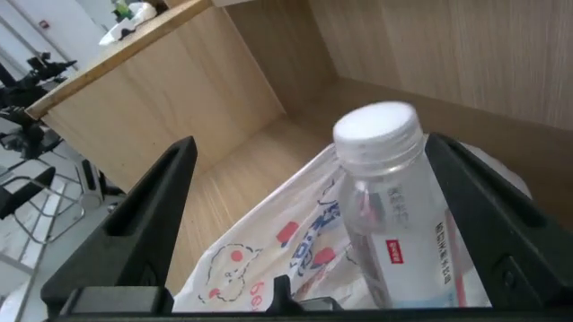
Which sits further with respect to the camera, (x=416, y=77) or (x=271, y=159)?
(x=271, y=159)

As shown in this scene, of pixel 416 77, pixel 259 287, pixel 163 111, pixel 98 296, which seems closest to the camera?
pixel 98 296

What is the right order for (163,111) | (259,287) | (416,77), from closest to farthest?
(259,287), (416,77), (163,111)

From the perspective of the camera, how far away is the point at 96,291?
61mm

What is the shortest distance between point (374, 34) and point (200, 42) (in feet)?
0.940

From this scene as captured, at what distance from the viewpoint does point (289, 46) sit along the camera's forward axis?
1.788ft

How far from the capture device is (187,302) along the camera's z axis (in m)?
0.259

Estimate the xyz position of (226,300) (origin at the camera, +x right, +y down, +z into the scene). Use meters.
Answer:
(-0.056, 0.133, 0.276)

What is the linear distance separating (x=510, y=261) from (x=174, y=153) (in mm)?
109

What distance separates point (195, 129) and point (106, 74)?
0.166 meters

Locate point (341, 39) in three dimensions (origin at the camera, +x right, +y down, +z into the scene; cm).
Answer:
(9.8, -21.6, 51.4)

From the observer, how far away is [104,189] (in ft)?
5.934

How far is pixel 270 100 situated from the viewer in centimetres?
58.7

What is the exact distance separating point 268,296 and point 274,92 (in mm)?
392

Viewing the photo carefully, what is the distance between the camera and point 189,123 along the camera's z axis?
54.7cm

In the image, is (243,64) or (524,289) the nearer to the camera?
(524,289)

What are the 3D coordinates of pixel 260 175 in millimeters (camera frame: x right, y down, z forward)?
(-44, 24, 507)

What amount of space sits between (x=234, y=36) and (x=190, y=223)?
33.5cm

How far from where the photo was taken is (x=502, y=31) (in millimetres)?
284

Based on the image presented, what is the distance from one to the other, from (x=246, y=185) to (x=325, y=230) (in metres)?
0.224

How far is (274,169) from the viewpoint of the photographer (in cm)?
50.4

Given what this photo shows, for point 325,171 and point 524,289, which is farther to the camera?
point 325,171

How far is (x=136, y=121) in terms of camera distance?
0.509m
